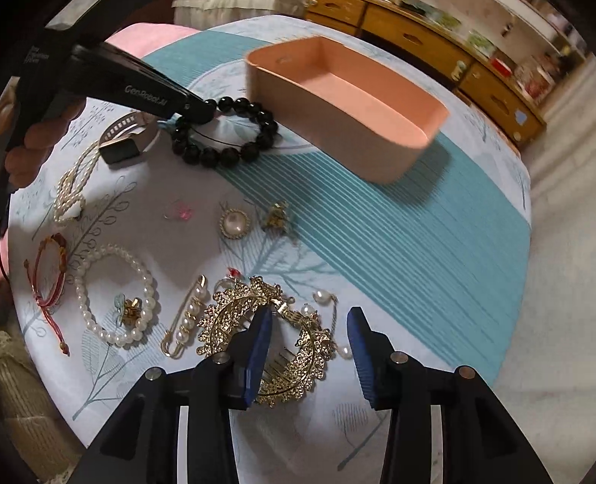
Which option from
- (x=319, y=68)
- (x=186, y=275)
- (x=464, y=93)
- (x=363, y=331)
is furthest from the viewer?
(x=464, y=93)

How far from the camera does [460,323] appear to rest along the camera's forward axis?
0.156 meters

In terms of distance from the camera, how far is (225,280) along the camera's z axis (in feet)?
0.471

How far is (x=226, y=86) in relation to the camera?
0.221 m

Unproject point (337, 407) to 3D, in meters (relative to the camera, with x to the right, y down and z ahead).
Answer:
(0.024, 0.107, 0.122)

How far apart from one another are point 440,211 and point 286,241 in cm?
15.1

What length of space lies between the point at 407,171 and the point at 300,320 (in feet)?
0.568

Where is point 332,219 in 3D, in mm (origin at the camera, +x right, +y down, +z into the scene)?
(25, -17, 172)

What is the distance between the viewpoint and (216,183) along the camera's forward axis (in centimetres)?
17.0

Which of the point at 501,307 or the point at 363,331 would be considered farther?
the point at 501,307

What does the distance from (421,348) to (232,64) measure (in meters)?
0.386

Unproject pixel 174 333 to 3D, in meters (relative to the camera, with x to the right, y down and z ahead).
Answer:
(-0.079, 0.057, 0.126)

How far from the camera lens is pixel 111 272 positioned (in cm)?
13.3

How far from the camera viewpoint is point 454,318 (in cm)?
15.6

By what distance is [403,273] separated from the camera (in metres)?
0.165

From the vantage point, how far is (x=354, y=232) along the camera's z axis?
0.171 meters

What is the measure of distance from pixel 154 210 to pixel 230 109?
12.5 centimetres

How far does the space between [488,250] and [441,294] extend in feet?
0.322

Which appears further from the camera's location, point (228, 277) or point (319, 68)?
point (319, 68)

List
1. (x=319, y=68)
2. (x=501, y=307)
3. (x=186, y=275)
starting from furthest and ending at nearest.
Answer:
(x=319, y=68) > (x=501, y=307) > (x=186, y=275)

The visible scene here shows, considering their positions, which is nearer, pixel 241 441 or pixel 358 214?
pixel 241 441

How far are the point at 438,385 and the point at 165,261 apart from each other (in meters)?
0.167

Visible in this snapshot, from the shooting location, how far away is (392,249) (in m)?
0.171
